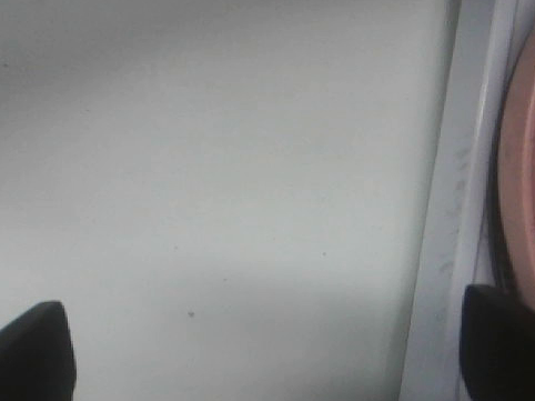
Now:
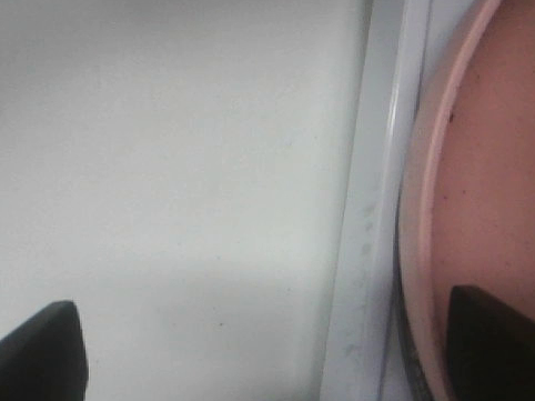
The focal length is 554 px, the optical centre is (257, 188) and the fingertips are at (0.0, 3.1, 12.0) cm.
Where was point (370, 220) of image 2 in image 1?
[464, 161]
